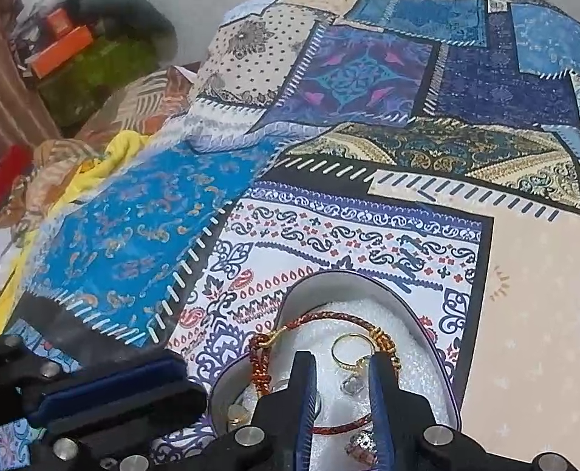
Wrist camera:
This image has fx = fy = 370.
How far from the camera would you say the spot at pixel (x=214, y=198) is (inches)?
11.9 in.
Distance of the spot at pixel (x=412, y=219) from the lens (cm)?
Close to 22.3 cm.
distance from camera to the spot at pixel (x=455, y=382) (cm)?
The depth is 15.4 cm.
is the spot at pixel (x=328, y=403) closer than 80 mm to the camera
nope
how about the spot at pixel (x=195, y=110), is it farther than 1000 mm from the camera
nope
